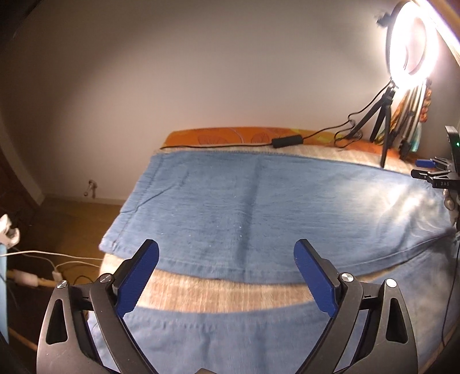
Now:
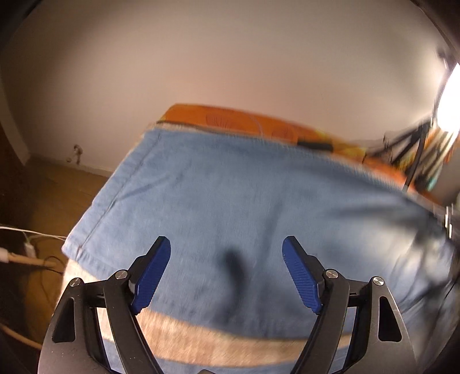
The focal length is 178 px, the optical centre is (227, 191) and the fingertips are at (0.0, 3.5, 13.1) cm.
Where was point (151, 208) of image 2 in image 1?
[164, 206]
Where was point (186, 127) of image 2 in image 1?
[183, 148]
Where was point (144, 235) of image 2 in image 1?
[161, 224]
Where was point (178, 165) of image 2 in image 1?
[179, 176]
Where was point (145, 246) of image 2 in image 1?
[163, 232]
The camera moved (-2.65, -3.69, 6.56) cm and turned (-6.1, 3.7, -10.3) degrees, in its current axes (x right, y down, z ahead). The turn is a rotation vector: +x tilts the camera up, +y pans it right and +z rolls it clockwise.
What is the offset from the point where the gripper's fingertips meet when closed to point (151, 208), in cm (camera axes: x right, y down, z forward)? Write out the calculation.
In image 1: (164, 206)
Lens distortion: small
Without the rotation = (164, 206) rotated by (6.1, -3.7, 10.3) degrees = (151, 174)
Disparity in y = 174 − 208 = -34 px
Pixels from centre = 174 − 191 = -17 px
Depth = (focal length × move down − pixels from centre × move ahead) ÷ disparity = (178 × (-3.69) − (-17) × 6.56) ÷ (-34) = (-656.82 − (-111.52)) ÷ (-34) = -545.3 ÷ (-34) = 16.0 cm
Right of the camera ≈ -7.4 cm
Down from the camera ≈ 1.7 cm
Offset = (right, down, depth) − fingertips = (-7.4, 1.7, 16.0) − (0.0, 3.5, 13.1) = (-7.4, -1.8, 2.9) cm
Is that point where the fingertips would close? no
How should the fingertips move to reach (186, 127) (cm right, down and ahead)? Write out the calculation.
In image 1: (183, 148)
Lens distortion: small
Without the rotation = (183, 148) rotated by (6.1, -3.7, 10.3) degrees = (180, 118)
Disparity in y = 118 − 127 = -9 px, too small to triangulate
Depth by eye ≈ 24.1 cm
Right of the camera ≈ -6.0 cm
Down from the camera ≈ -9.4 cm
Offset = (right, down, depth) − fingertips = (-6.0, -9.4, 24.1) − (0.0, 3.5, 13.1) = (-6.0, -12.9, 11.0) cm
Is that point where the fingertips would close? no
